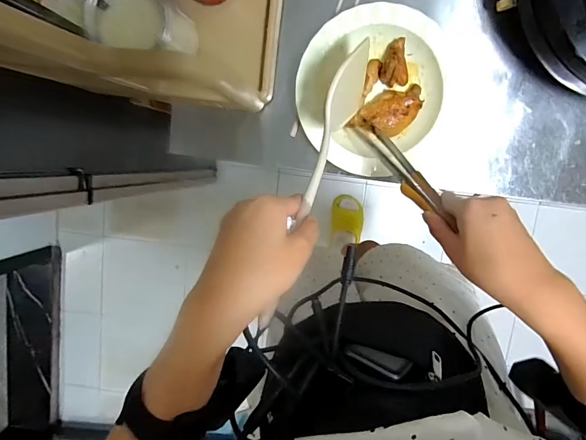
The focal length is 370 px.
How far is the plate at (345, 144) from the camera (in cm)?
46.7
